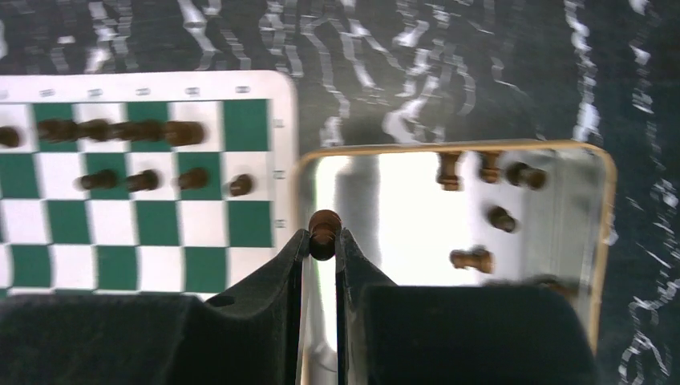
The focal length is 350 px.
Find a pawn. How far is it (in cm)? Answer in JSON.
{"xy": [140, 182], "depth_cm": 25.0}
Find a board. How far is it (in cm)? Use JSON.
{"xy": [166, 240], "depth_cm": 27.2}
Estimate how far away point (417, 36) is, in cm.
23.7
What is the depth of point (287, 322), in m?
0.08
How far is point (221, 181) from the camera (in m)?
0.26
